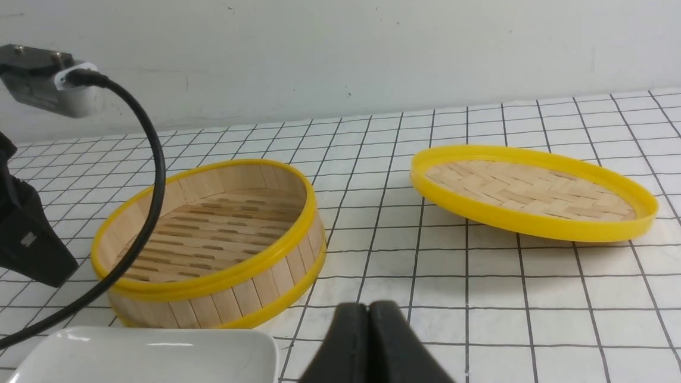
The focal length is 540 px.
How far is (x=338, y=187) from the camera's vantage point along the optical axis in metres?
0.665

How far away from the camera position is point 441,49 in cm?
76.3

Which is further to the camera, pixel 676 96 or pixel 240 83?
pixel 240 83

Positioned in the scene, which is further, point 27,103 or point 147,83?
point 147,83

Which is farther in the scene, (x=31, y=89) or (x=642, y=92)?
(x=642, y=92)

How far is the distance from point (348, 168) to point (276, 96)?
22.3 centimetres

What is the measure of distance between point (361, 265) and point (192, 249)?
176 mm

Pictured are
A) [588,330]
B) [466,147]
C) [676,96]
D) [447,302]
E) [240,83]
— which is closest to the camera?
[588,330]

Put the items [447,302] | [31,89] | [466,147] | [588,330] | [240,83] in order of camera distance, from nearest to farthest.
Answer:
[31,89]
[588,330]
[447,302]
[466,147]
[240,83]

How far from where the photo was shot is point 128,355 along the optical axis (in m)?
0.458

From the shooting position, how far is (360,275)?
51.4 cm

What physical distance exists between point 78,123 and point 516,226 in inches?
31.80

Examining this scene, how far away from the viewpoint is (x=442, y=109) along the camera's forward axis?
0.811 m

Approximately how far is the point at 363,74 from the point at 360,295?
416 millimetres

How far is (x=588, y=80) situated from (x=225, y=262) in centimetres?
55.5

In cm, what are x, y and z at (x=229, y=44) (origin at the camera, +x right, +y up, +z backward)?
(-16.7, 22.0, -81.8)

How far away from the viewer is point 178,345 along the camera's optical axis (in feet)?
1.494

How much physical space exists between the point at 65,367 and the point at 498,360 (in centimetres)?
35.4

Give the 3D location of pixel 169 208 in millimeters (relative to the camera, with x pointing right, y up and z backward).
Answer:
(-195, -19, -620)

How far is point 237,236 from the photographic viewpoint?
0.561m

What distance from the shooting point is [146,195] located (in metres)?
0.598

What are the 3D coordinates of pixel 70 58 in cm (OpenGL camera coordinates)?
(-16.0, 7.9, -32.4)

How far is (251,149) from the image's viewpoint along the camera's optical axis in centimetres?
80.6
